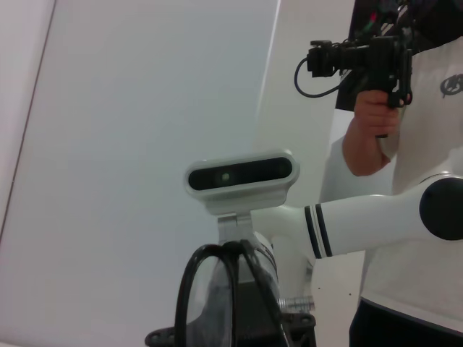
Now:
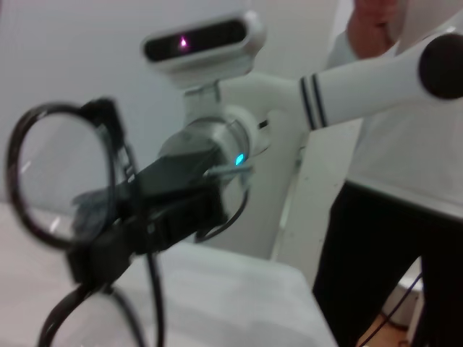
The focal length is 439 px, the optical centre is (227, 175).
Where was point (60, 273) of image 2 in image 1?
out of view
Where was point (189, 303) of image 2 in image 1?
out of view
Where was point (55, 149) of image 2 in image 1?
[67, 283]
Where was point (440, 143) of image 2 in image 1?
[452, 261]
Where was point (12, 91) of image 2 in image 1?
[28, 228]
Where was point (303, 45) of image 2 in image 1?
[304, 156]
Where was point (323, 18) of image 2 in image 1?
[320, 131]
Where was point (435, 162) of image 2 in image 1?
[451, 281]
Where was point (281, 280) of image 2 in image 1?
out of view
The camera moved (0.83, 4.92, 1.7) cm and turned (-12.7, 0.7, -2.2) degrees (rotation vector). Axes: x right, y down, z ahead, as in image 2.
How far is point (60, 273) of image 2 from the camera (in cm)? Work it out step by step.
In image 1: out of view, so can't triangulate
Depth ≈ 54.3 cm
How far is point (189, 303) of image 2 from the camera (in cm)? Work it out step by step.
In image 1: out of view, so can't triangulate
Depth ≈ 54.3 cm
